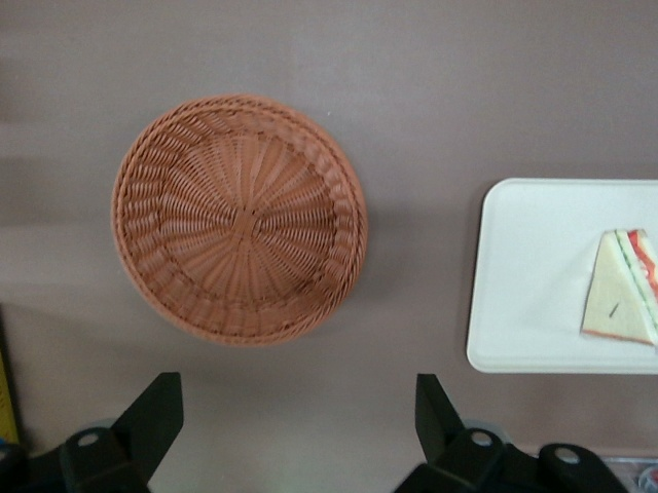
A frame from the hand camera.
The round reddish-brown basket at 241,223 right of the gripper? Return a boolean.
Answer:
false
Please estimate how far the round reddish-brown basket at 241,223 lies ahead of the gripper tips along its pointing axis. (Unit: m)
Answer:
approx. 0.342 meters
